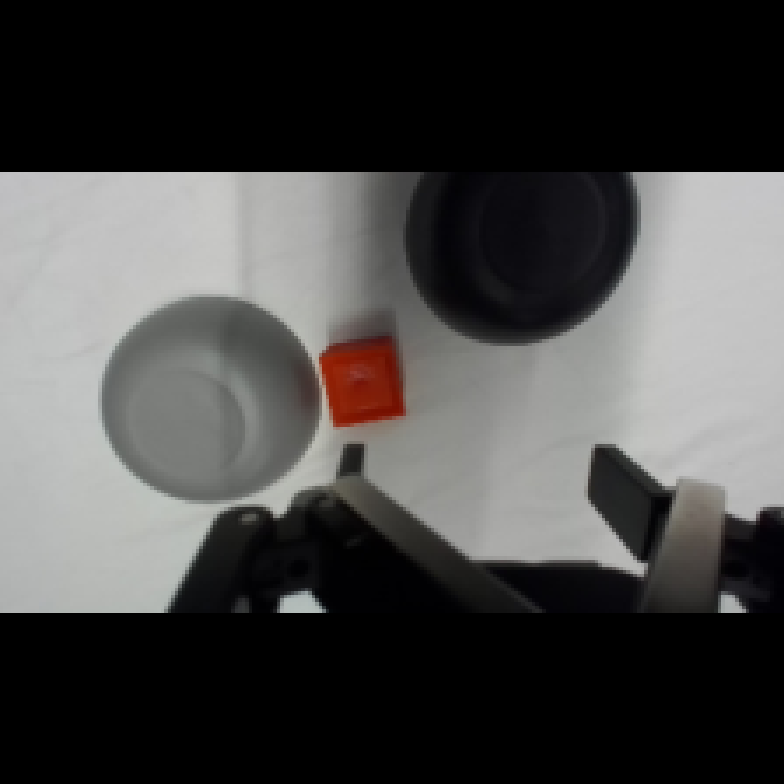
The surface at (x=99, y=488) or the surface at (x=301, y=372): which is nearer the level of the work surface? surface at (x=99, y=488)
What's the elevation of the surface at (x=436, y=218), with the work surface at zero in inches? 1.9
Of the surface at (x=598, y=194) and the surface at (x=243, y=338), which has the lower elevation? surface at (x=243, y=338)
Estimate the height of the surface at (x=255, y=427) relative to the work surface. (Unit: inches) 2.2
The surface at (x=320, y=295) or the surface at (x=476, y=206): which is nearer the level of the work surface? surface at (x=320, y=295)
